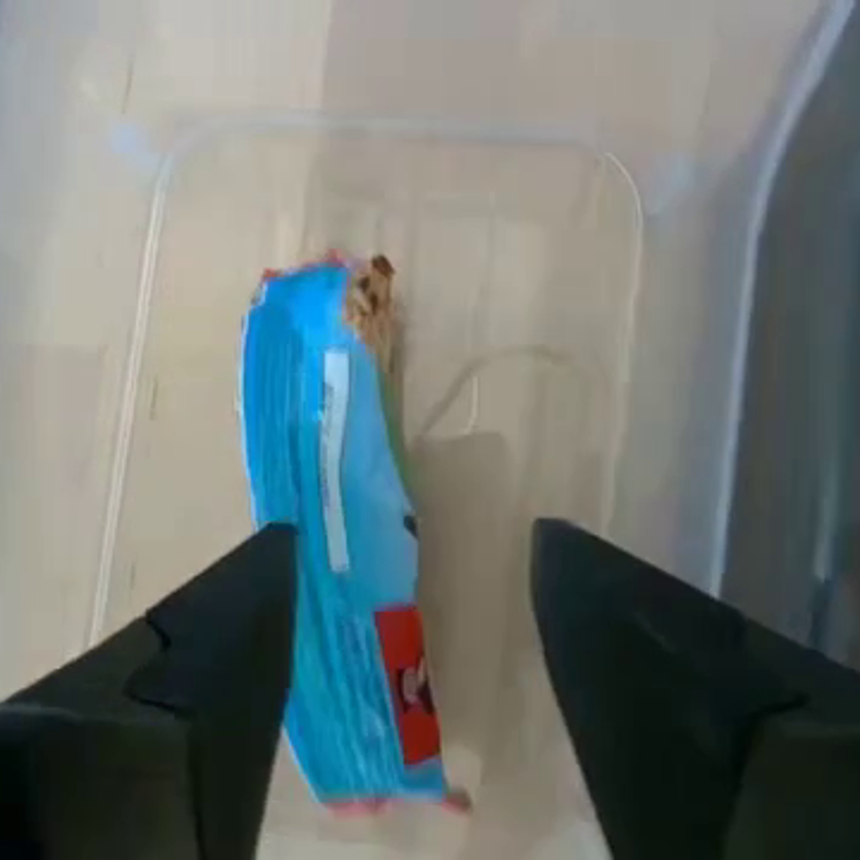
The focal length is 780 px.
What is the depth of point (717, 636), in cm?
7.2
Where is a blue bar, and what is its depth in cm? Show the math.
Pixel: (342, 576)
Edges: (304, 265), (381, 804)
Apparent span = sqrt((381 - 304)**2 + (804 - 265)**2) = 544 px
True span ~ 11.0 cm
Depth = focal length * true span / apparent span = 780 * 11.0 / 544 = 15.8 cm
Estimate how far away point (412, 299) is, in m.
0.182
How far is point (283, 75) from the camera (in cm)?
19.1
